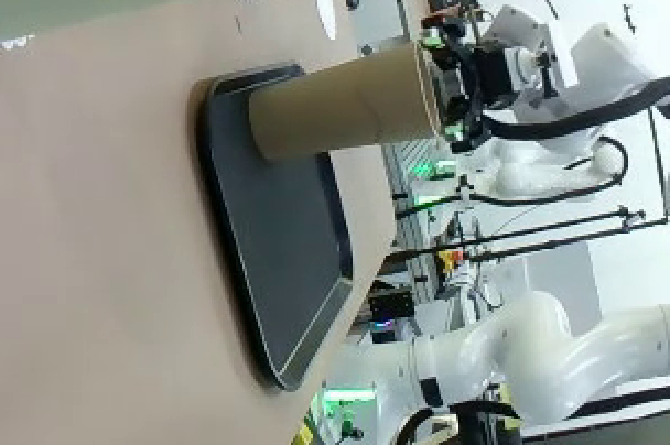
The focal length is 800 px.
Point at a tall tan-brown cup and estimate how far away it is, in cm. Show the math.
Pixel: (366, 100)
Edge pixels: (253, 123), (430, 88)
Apparent span = √((430 − 253)² + (123 − 88)²) = 180 px
Actual span ≈ 15.6 cm
Distance from the camera = focal length × actual span / apparent span = 800 × 15.6 / 180 = 69.3 cm
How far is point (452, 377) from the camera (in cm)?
113.5
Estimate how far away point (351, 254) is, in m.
0.97
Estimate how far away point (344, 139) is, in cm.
67.5
